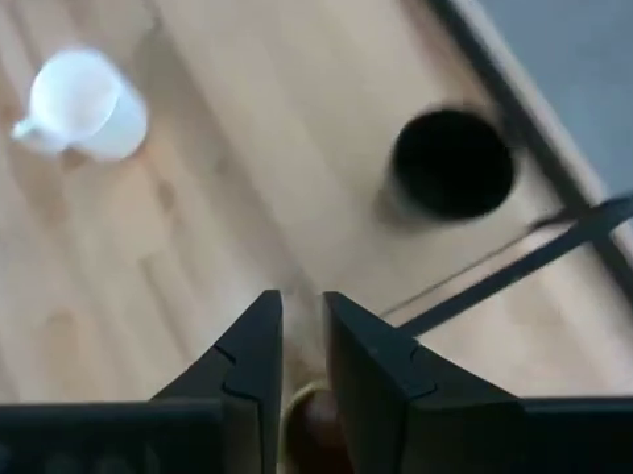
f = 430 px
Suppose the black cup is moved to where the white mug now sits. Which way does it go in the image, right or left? left
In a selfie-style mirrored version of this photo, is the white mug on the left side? no
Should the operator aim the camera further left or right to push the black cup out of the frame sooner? left
